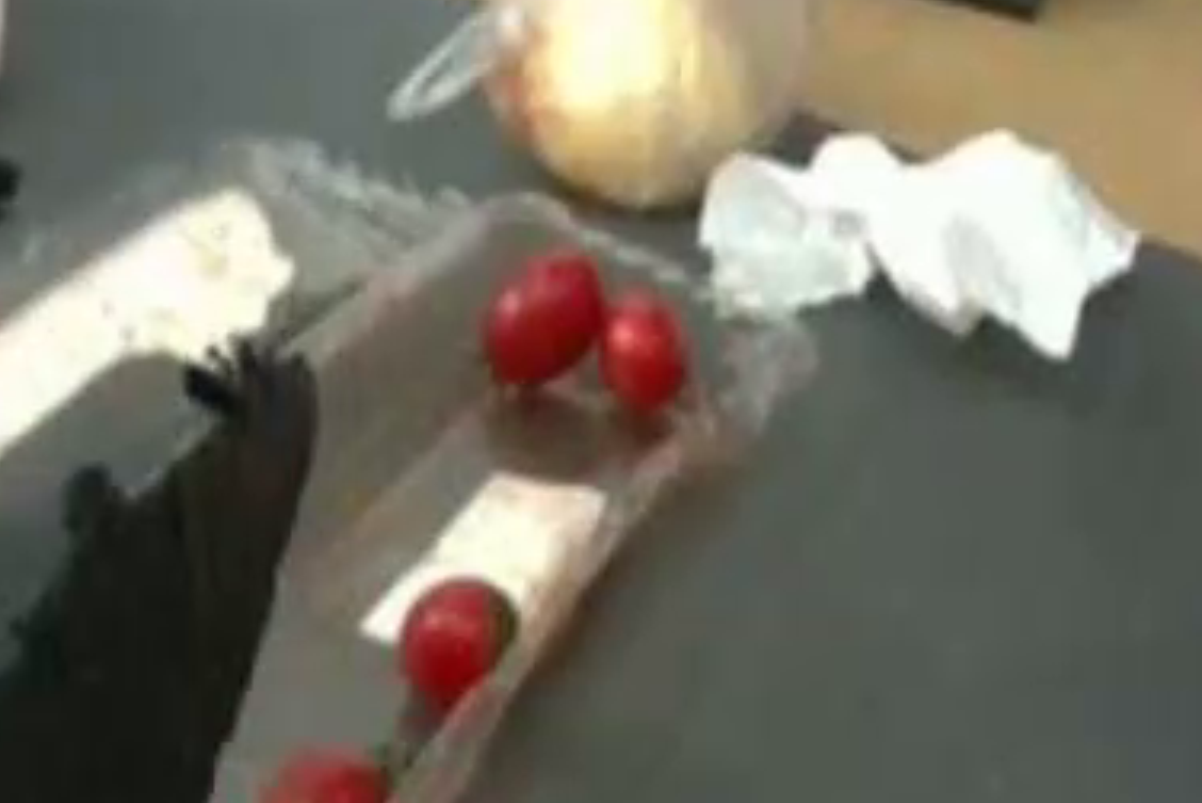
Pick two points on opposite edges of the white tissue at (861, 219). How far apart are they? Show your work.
True size ≈ 13.6 cm
Edges: (707, 195), (1130, 261)
Size in the image = sqrt((1130 - 707)^2 + (261 - 195)^2) = 428 px
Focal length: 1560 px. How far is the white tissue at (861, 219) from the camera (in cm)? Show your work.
Depth = focal length * true size / size in the image = 1560 * 13.6 / 428 = 49.6 cm
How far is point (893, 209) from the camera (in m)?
0.47
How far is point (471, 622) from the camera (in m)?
0.30
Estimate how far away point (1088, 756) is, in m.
0.34
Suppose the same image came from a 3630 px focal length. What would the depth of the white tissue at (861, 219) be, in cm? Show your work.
Depth = focal length * true size / size in the image = 3630 * 13.6 / 428 = 115.3 cm
